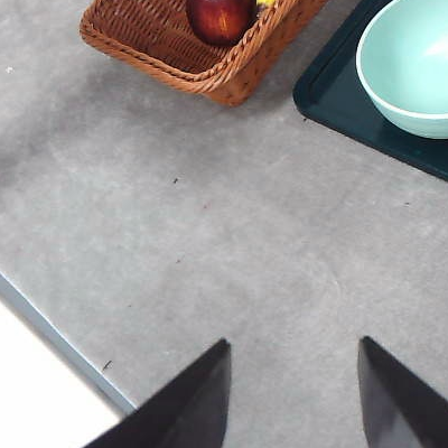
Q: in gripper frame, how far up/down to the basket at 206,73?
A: Up by 0.047 m.
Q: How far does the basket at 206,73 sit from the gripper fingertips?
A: 0.311 m.
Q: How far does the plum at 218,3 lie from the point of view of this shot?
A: 0.425 m.
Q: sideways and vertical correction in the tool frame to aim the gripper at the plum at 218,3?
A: Left by 0.062 m, up by 0.098 m.
